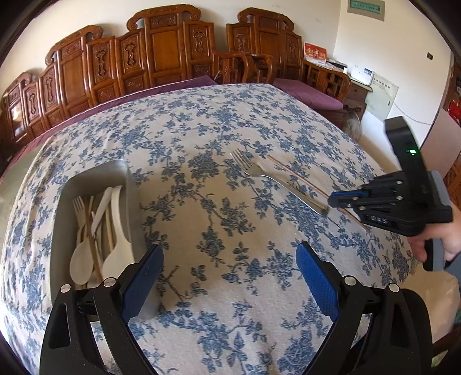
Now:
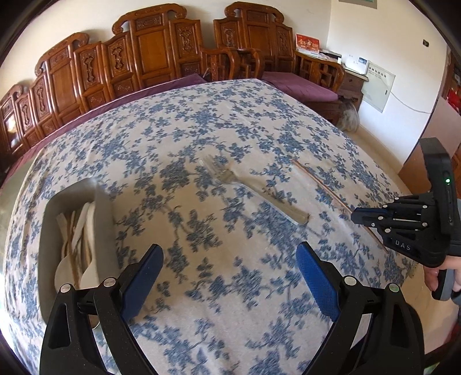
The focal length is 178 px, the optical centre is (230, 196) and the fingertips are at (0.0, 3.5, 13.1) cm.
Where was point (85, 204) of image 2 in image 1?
[107, 188]
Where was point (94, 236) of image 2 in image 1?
[120, 219]
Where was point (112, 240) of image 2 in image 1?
[139, 225]
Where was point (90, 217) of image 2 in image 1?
[116, 200]
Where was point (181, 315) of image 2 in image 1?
[218, 299]
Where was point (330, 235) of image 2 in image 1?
[347, 225]
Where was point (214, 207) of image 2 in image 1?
[245, 196]
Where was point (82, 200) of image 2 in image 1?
[104, 184]
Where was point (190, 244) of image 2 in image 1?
[224, 229]
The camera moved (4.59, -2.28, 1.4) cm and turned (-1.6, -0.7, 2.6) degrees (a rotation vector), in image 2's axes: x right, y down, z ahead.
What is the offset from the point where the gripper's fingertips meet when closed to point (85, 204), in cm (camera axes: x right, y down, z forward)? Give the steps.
In image 1: (107, 188)
Lens distortion: too large to triangulate
Depth by eye ≈ 21.6 cm
Right of the camera ≈ -23.4 cm
Down from the camera ≈ 1.3 cm
From the fingertips = (right, down, depth) - fingertips = (-23.4, 1.3, 21.6) - (0.0, 3.5, 13.1) = (-23.4, -2.2, 8.5) cm
If I closed now, would that point be between the fingertips? no
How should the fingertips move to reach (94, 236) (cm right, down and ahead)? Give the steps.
In image 1: (120, 219)
Lens distortion: too large to triangulate
Depth by eye ≈ 14.6 cm
Right of the camera ≈ -14.6 cm
Down from the camera ≈ 4.3 cm
From the fingertips = (right, down, depth) - fingertips = (-14.6, 4.3, 14.6) - (0.0, 3.5, 13.1) = (-14.6, 0.8, 1.5) cm
If I closed now, would that point be between the fingertips? no
